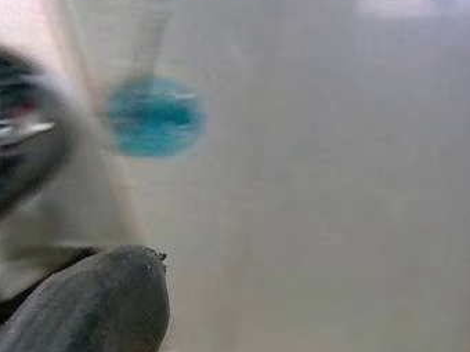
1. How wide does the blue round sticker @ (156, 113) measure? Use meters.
0.070 meters
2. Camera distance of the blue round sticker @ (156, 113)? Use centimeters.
44.0 centimeters
